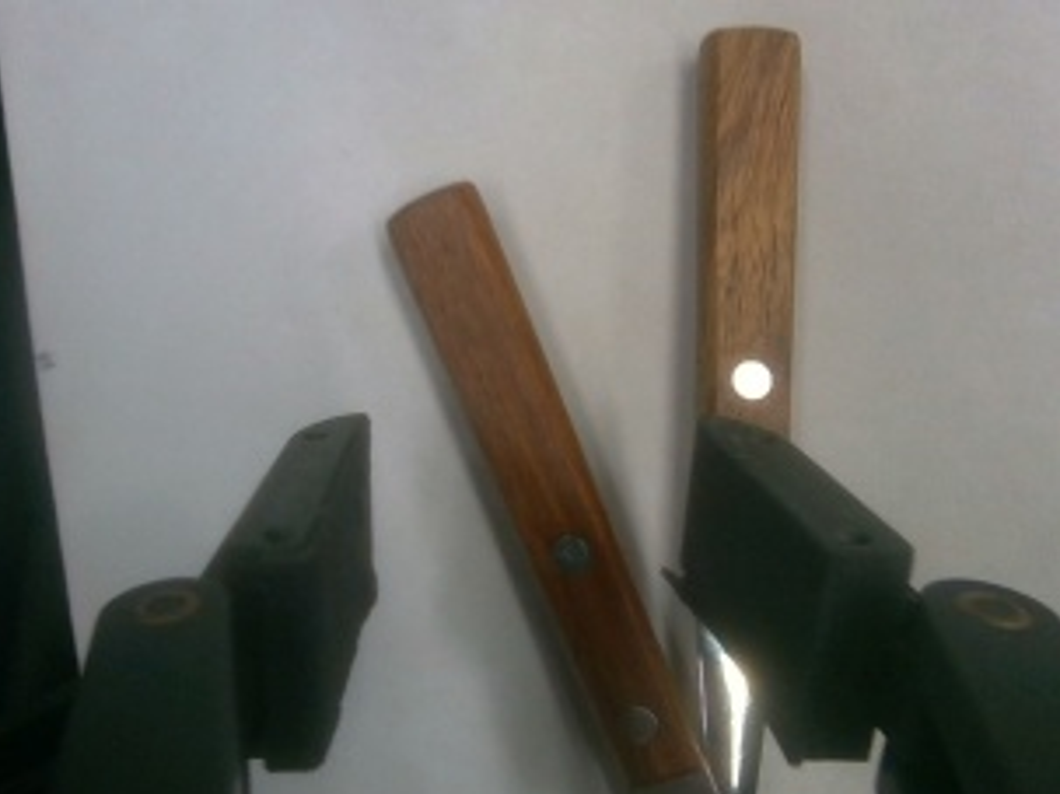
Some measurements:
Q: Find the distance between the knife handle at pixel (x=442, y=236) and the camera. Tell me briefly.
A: Somewhere near 4.8 inches.
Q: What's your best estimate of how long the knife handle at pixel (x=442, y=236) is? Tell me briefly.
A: About 3.8 inches.
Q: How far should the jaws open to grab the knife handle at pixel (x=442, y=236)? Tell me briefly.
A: The knife handle at pixel (x=442, y=236): about 0.5 inches.
